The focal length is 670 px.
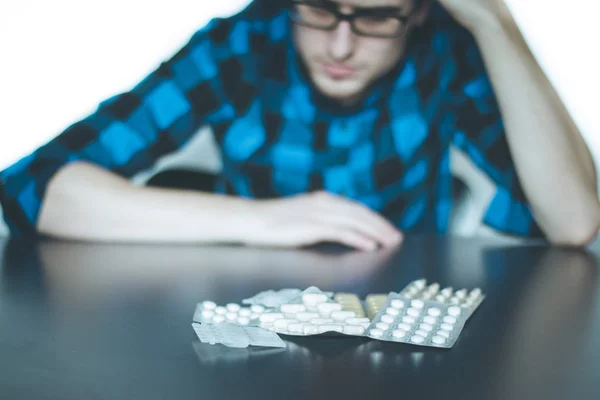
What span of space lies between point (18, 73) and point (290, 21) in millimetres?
551

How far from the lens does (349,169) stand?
1.34 meters

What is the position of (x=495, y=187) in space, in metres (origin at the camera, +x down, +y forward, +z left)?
(-0.02, 1.29, -0.38)

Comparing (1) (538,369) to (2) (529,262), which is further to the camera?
(2) (529,262)

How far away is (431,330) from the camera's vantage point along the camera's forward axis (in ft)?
1.67

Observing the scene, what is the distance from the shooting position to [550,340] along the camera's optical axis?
1.71 ft

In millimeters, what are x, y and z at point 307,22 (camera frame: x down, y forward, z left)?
(-320, 1203, -14)

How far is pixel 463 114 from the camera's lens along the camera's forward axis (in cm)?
134

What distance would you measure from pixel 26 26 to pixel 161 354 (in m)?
1.07

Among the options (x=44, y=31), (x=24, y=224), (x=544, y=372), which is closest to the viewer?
(x=544, y=372)

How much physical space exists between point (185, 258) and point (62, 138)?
0.39 metres

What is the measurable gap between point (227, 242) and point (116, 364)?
1.85 ft

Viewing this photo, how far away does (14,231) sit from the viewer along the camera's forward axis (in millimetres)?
1073

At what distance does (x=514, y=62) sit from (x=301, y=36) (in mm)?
392

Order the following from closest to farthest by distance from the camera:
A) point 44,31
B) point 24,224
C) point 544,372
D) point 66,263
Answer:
point 544,372 → point 66,263 → point 24,224 → point 44,31

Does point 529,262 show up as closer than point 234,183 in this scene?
Yes

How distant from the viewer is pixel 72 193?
3.32 feet

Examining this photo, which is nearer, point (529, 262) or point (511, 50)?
point (529, 262)

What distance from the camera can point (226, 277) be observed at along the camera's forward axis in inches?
29.1

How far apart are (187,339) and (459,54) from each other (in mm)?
1048

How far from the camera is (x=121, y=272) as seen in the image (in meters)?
0.75

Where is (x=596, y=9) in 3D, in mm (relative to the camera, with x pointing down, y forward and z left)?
(-398, 1394, -619)

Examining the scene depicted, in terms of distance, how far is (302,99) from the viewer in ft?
4.39
